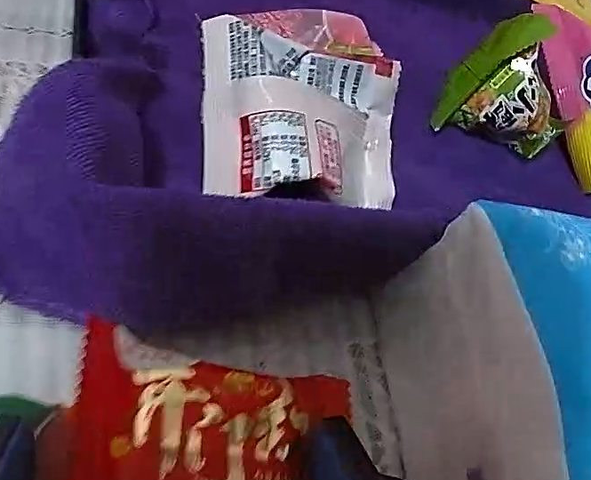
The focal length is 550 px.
Tell me how far into the scene the point at (83, 396) sits, measured from the camera. (Unit: centimetres) Digits only. 10.7
Tell me how far into the scene the point at (13, 321) sits, measured from the camera. (Unit: centimetres) Digits only. 12.4
Tell me how far into the scene the point at (498, 60) sits, measured from the camera. (Unit: centimetres) Digits only. 21.0
Tell me how far into the scene the point at (403, 422) sits, measured from the camera. (Unit: centimetres) Digits only. 14.9
Tell me how far into the scene the point at (291, 74) sits, measured from the camera. (Unit: centimetres) Digits only. 16.7
Tell me how far into the scene the point at (488, 211) sits, measured from the camera. (Unit: centimetres) Digits only. 12.7
